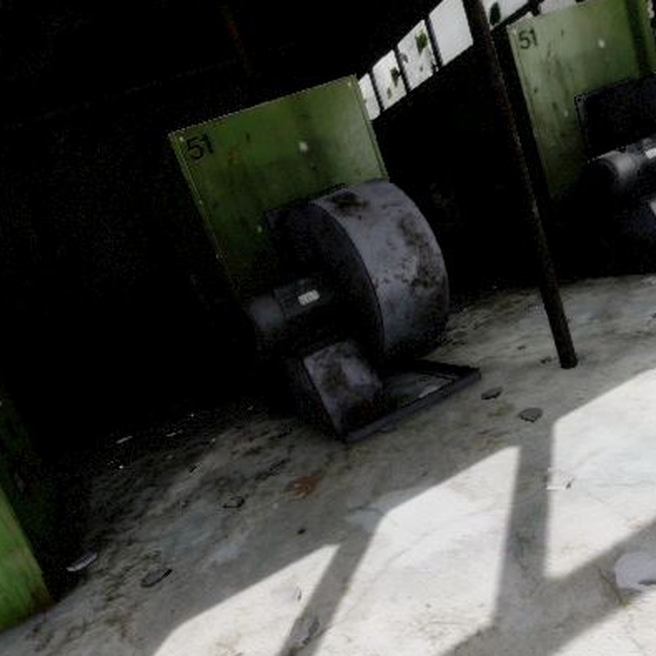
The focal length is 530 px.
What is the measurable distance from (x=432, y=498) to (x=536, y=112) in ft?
16.8

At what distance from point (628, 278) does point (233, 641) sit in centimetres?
565

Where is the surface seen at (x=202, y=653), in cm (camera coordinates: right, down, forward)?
(-61, 158, 242)

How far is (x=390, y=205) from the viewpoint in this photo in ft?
14.4

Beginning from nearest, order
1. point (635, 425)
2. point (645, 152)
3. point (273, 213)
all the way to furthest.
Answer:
point (635, 425), point (273, 213), point (645, 152)

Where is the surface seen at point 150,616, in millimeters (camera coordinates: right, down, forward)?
(-1016, 1653, 2840)

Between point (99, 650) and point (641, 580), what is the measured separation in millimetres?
2638

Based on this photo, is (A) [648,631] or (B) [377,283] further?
(B) [377,283]

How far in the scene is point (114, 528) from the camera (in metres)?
4.22

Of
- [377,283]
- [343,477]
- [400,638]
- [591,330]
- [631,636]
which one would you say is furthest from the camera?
[591,330]

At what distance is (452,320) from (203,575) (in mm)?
4955

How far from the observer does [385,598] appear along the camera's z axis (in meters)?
2.41

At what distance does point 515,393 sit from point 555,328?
59cm

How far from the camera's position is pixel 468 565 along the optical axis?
2.47 meters

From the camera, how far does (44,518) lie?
12.3 ft

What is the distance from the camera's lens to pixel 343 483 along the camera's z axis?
12.0 ft

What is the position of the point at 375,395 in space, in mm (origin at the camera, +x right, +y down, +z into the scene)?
(388, 593, 4584)

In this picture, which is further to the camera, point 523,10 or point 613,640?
point 523,10

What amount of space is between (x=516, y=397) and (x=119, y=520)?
3428 mm

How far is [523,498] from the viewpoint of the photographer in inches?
112

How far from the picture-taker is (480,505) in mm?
2904

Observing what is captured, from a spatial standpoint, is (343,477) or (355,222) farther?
(355,222)

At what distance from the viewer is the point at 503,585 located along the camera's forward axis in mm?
2276
